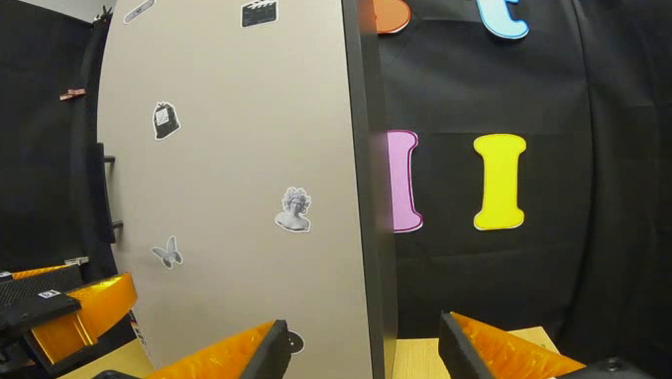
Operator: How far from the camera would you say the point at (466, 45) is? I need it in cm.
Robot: It's 73.0 centimetres away.
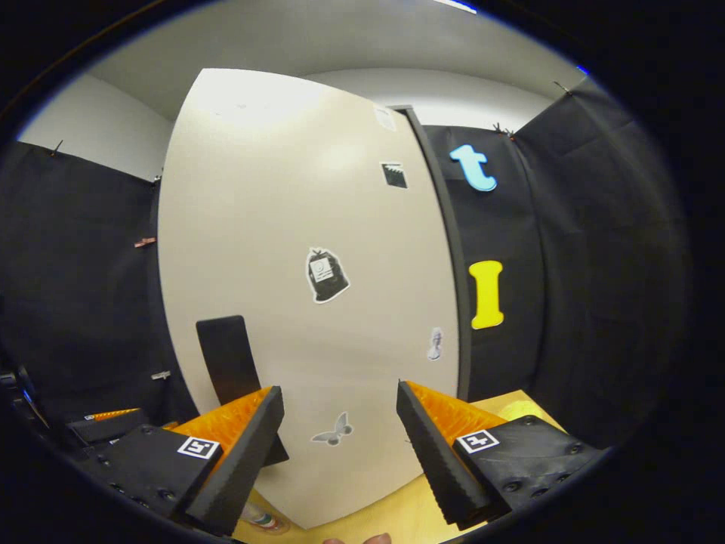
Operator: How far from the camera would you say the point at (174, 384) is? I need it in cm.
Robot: It's 65.7 centimetres away.
